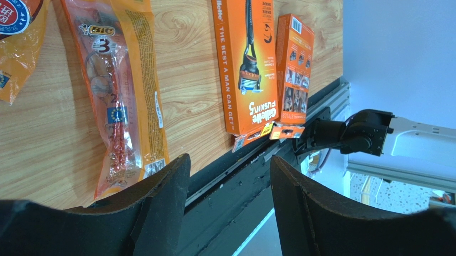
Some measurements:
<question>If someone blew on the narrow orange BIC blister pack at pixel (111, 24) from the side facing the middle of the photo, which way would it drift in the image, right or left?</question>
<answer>left</answer>
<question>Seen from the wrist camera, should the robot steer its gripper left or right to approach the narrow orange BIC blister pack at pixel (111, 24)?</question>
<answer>left</answer>
